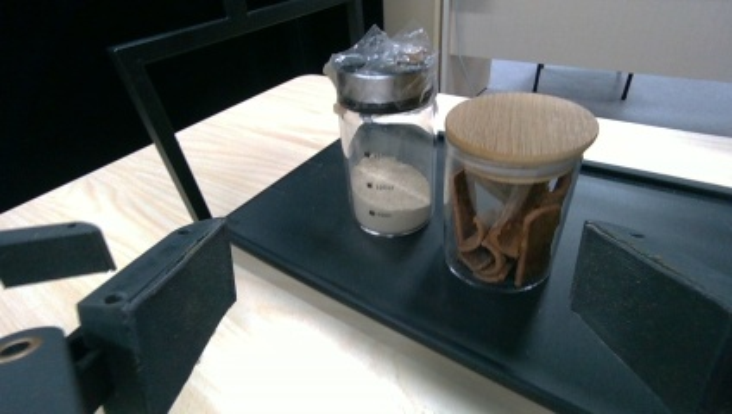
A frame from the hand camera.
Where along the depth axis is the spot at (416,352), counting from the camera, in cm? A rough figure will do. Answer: roughly 19 cm
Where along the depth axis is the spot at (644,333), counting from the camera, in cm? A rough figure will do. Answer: roughly 7 cm
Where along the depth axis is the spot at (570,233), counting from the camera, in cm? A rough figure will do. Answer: roughly 24 cm
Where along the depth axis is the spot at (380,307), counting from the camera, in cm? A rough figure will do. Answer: roughly 20 cm
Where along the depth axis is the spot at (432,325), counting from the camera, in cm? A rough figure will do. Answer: roughly 19 cm
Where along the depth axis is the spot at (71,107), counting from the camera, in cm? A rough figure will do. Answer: roughly 75 cm
